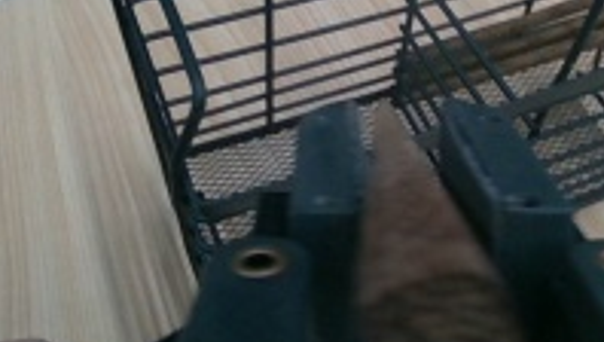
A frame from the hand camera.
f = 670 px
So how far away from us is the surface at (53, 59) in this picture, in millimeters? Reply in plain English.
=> Roughly 334 mm.
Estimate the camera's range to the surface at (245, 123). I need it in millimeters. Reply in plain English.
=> The camera is 300 mm from the surface at (245, 123).
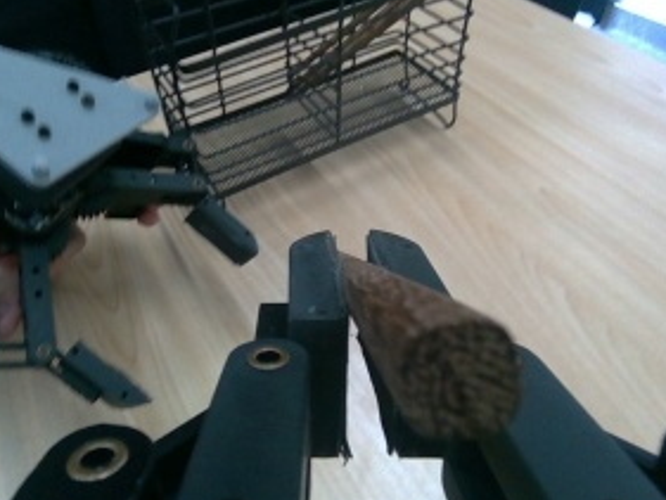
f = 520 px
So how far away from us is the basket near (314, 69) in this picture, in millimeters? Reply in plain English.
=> Roughly 384 mm.
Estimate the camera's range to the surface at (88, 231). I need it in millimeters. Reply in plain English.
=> The camera is 352 mm from the surface at (88, 231).
